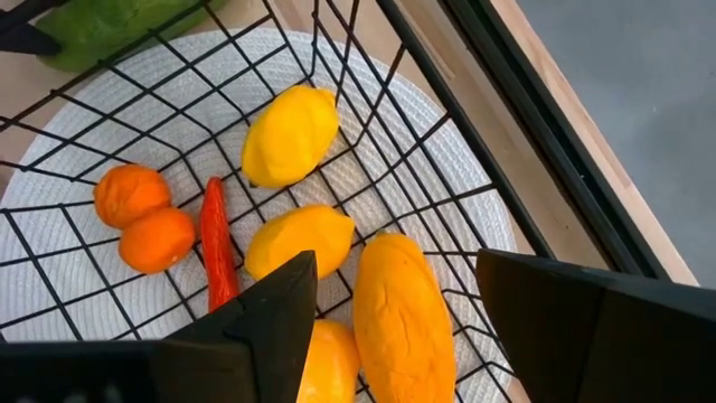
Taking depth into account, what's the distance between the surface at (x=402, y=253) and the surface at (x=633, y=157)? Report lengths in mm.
Roughly 1215 millimetres in a straight line.

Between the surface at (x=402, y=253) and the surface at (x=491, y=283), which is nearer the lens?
The surface at (x=491, y=283) sits closer.

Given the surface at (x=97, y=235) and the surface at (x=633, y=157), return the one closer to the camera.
The surface at (x=97, y=235) is closer.

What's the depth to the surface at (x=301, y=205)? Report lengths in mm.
Approximately 253 millimetres.

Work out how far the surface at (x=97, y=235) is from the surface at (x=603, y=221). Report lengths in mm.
Best guess: 357 millimetres.

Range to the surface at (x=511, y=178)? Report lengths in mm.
The camera is 252 millimetres from the surface at (x=511, y=178).

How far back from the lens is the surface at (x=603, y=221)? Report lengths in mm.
241 millimetres or so.

